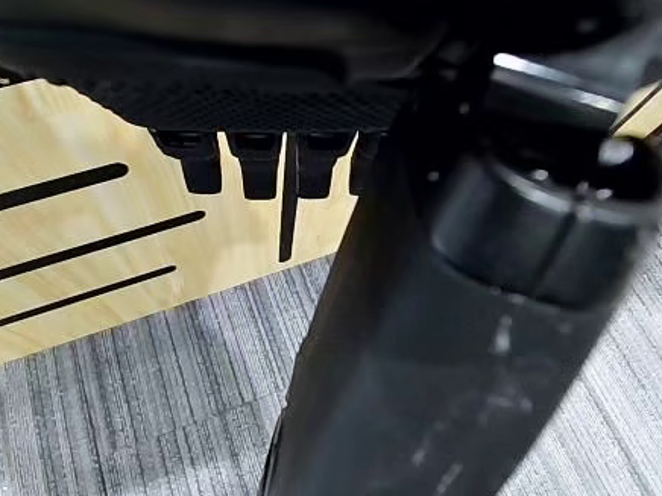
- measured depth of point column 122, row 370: 0.601 m
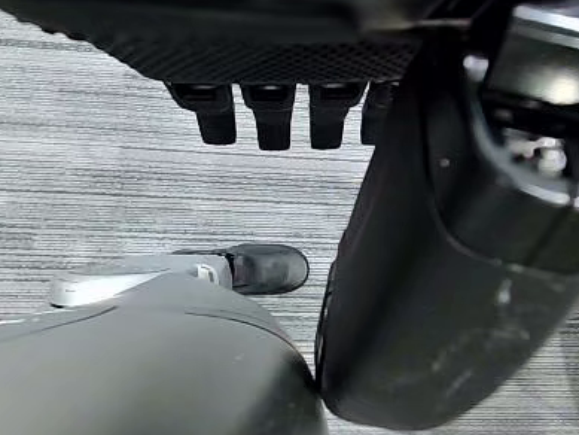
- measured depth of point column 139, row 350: 0.101 m
